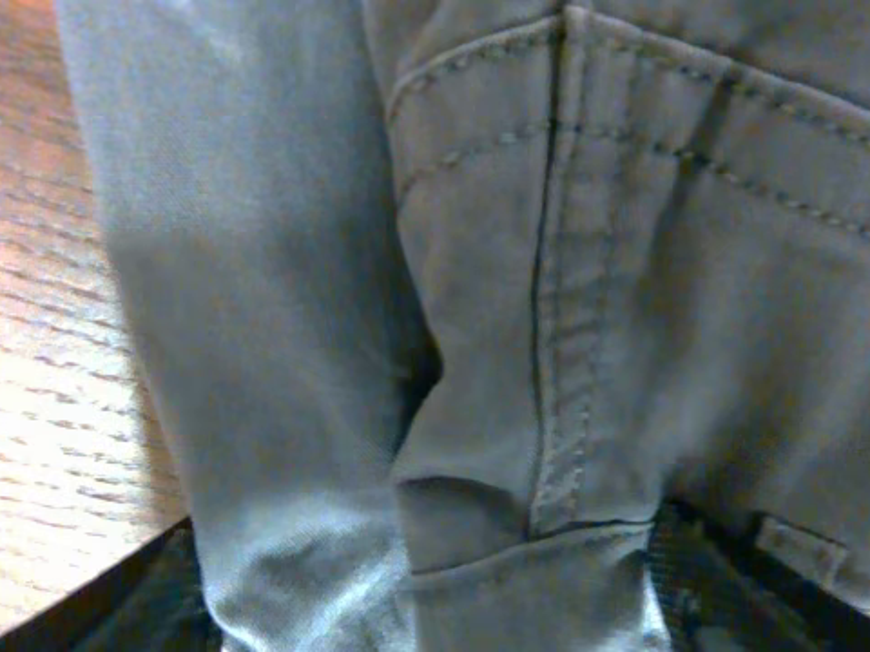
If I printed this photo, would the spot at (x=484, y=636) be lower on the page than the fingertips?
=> Yes.
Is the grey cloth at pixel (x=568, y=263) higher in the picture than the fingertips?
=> Yes.
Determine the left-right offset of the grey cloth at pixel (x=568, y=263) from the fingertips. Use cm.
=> Right 1.6 centimetres.
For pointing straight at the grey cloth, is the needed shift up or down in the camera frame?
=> Up.
